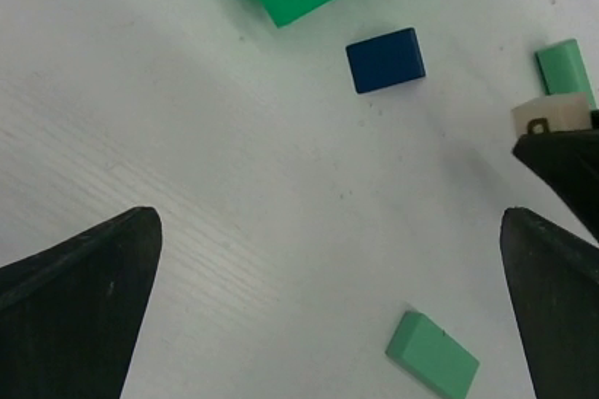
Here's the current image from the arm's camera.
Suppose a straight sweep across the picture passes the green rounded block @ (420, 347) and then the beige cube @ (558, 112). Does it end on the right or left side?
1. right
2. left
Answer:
1
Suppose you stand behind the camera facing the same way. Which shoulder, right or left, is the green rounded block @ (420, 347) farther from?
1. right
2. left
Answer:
2
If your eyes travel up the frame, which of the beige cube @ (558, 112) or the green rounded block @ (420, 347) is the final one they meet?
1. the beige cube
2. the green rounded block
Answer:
1
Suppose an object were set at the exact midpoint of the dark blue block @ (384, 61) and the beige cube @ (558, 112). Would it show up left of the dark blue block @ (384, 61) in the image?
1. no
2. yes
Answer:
1
